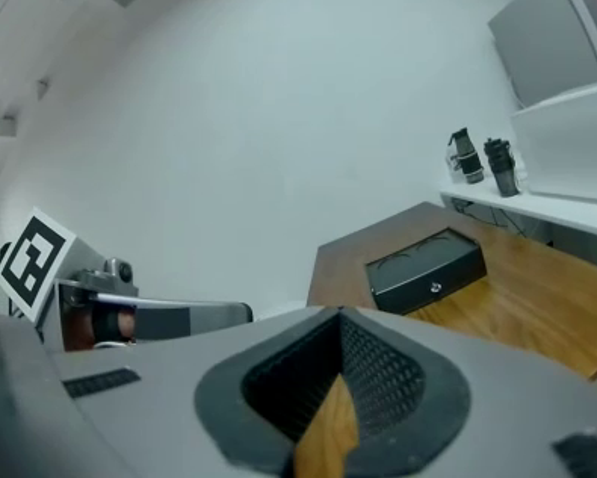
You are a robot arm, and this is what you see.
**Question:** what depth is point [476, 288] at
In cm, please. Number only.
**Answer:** 37.2

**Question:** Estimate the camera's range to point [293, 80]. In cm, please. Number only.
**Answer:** 93.7

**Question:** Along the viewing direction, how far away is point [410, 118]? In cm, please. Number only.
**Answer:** 89.7

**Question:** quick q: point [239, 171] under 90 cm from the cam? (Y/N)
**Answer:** N

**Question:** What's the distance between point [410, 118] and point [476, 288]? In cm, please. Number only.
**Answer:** 87.3

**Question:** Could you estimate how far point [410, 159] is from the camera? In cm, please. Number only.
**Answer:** 95.7

